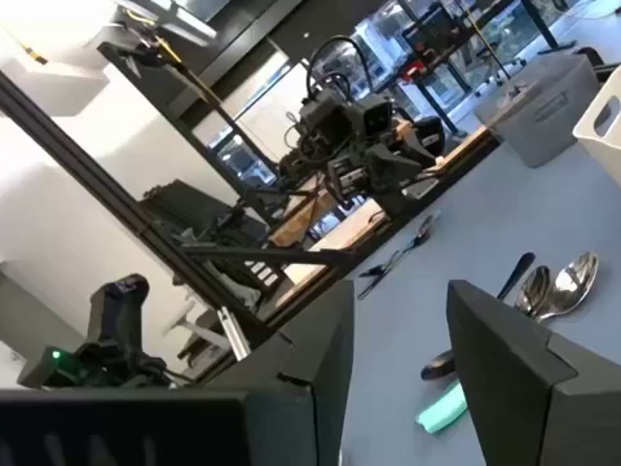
How far is the spoon at pixel [572, 285] displaced sideways from the gripper fingers? Use centimetres. Count right as positive.
Answer: +14.6
How far from the camera would you say the spoon at pixel [572, 285] is? Use centimetres.
Answer: 33.1
